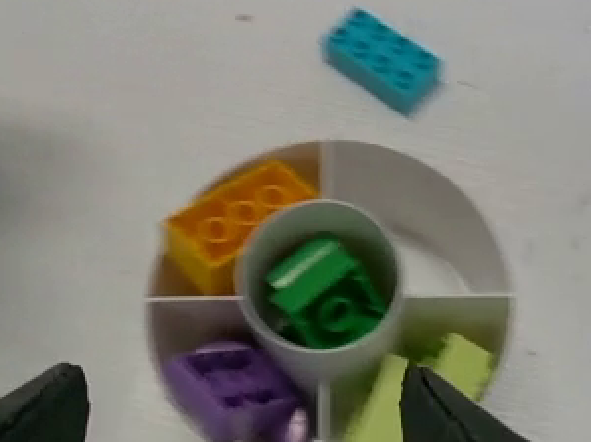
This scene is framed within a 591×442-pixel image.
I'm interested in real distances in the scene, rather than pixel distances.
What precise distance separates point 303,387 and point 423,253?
123mm

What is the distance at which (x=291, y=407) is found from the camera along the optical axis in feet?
1.025

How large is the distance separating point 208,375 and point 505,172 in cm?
22.1

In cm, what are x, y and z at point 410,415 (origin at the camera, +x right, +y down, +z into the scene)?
(2.2, 3.7, 14.4)

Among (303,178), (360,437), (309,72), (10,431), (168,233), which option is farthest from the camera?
(309,72)

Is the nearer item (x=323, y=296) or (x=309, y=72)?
(x=323, y=296)

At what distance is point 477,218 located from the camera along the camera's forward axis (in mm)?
323

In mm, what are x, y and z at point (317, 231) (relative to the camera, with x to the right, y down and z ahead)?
(9, 5, 316)

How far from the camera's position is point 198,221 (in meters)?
0.323

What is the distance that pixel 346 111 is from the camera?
0.460 m

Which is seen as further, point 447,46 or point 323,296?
point 447,46

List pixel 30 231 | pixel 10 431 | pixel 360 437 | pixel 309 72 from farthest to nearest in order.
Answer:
pixel 309 72, pixel 30 231, pixel 360 437, pixel 10 431

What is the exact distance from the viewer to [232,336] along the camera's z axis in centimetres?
33.4

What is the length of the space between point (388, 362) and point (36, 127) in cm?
28.8

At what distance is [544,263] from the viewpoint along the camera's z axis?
40.6cm

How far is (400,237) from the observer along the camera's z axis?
0.400m

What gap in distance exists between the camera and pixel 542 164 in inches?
16.99

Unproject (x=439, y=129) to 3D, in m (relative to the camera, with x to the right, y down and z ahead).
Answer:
(0.082, -0.051, 0.448)

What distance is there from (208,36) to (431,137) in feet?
0.512

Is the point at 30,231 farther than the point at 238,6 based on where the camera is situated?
No

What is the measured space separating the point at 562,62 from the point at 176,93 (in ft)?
0.746

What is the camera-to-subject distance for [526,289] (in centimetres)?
40.0

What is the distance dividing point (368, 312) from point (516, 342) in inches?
4.74
